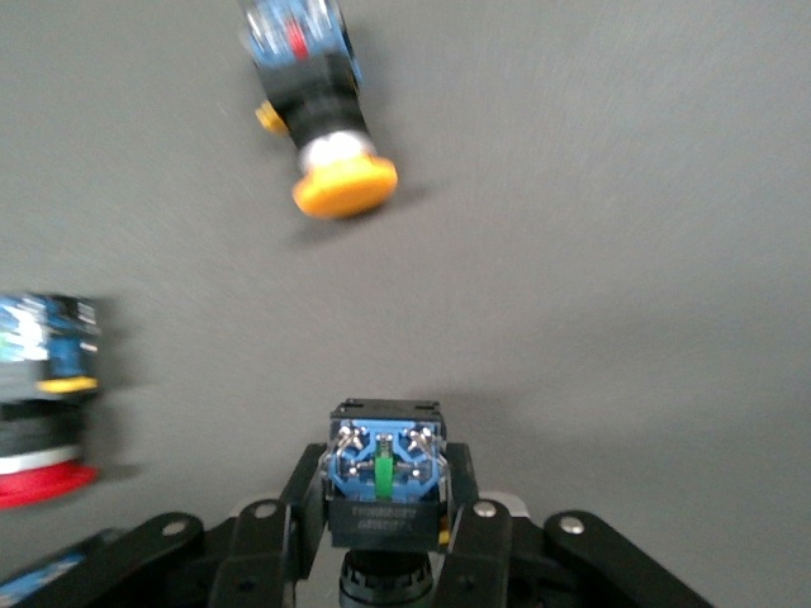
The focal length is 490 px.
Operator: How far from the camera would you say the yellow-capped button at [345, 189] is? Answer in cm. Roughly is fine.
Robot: 17
